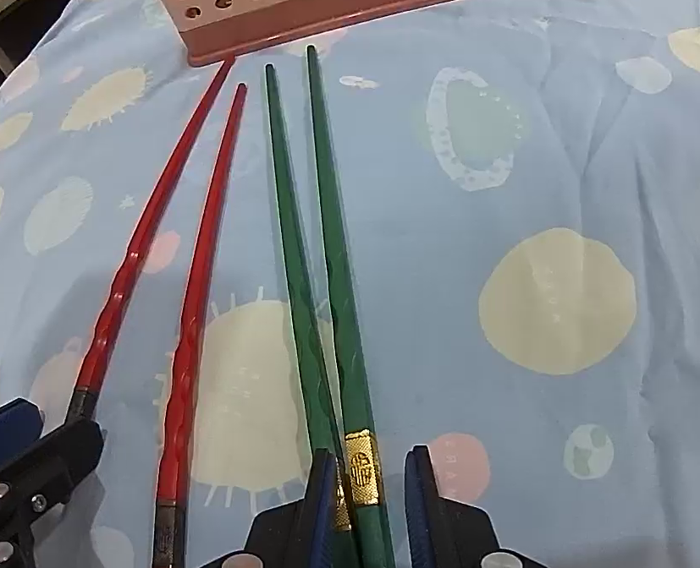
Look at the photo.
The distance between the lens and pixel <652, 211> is 5.9 inches.
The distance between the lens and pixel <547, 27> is 8.7 inches.
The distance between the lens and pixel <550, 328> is 5.4 inches.
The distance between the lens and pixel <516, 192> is 6.6 inches.
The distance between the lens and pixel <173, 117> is 10.0 inches.
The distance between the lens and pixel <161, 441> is 5.9 inches.
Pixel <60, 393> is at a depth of 6.7 inches.
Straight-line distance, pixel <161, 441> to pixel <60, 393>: 2.2 inches.
